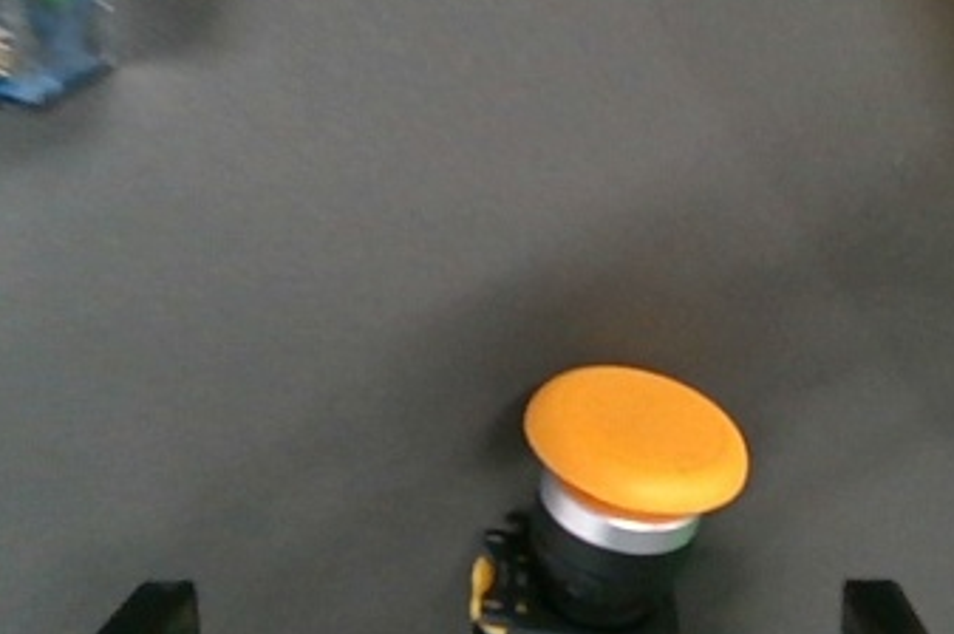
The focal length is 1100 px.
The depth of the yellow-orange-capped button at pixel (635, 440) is 19cm.
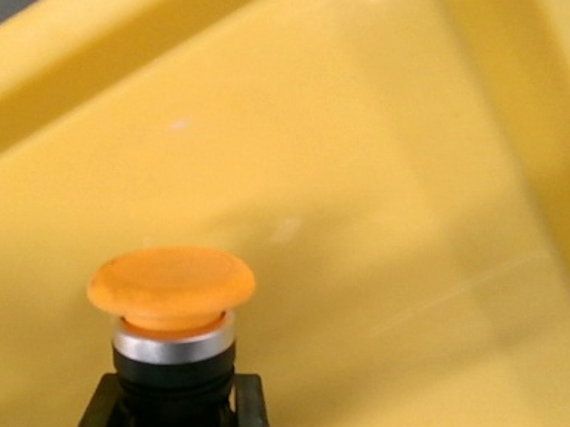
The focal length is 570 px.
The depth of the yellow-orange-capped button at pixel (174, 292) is 13cm.
